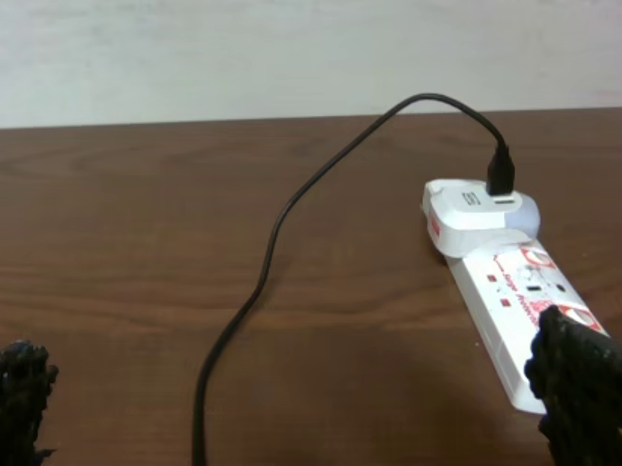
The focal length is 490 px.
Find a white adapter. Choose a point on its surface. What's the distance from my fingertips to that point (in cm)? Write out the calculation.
Where the fingertips would meet: at (269, 372), depth ≈ 9.5 cm
White adapter: at (483, 226), depth ≈ 32.4 cm
Forward = object depth - fingertip depth = 32.4 - 9.5 = 22.9 cm
Right of the fingertips ≈ 14.2 cm
Down from the fingertips ≈ -1.2 cm
Total distance = √(forward² + right² + down²) = √(22.9² + 14.2² + (-1.2)²) = 27.0 cm
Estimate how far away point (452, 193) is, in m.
0.345
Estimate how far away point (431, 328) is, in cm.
31.6
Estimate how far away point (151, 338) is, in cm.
32.0
